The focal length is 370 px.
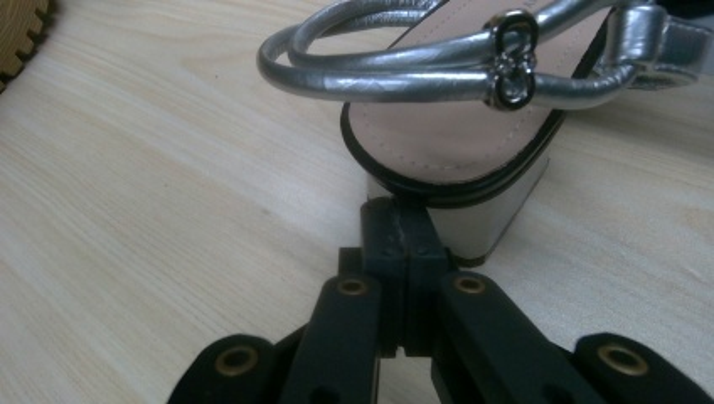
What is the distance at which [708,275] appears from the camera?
0.111 m

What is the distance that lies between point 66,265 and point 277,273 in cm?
10.4

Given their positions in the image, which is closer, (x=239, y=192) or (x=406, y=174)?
(x=406, y=174)

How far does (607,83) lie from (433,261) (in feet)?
0.165

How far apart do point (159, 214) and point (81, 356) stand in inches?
2.46

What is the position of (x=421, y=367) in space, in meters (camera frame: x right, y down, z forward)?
(0.021, 0.053, 0.116)

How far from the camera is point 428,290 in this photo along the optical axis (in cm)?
7.5

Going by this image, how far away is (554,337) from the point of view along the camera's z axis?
0.113 m

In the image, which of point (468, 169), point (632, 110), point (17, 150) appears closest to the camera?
point (468, 169)

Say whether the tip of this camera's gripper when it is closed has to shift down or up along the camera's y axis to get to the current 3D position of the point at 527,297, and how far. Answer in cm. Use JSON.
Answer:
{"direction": "down", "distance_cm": 2.5}

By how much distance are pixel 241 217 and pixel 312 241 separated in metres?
0.035

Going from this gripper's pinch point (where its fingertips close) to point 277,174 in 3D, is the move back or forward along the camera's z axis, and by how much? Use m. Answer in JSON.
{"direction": "forward", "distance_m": 0.050}

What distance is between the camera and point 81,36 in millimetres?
252

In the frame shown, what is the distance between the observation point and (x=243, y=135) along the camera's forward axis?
0.177m

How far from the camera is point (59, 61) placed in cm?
24.4

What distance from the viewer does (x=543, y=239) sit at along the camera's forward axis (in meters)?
0.126

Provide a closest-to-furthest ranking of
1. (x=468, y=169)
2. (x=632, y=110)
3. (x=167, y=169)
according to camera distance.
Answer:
(x=468, y=169) → (x=632, y=110) → (x=167, y=169)

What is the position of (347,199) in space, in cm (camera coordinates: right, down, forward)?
(-0.3, -0.1, 14.9)

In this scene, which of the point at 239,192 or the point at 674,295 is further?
the point at 239,192

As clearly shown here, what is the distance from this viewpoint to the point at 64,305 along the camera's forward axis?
6.13 inches

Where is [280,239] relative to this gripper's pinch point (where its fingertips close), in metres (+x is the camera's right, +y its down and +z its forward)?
(-0.039, 0.009, 0.035)

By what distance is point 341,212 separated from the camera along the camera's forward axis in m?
0.147

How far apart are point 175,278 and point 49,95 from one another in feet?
0.571

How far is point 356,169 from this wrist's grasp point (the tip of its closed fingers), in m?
0.048

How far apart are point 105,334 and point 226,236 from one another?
0.199 feet

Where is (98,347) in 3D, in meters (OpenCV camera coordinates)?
(-0.102, 0.058, 0.144)

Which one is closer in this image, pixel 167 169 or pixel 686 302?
pixel 686 302
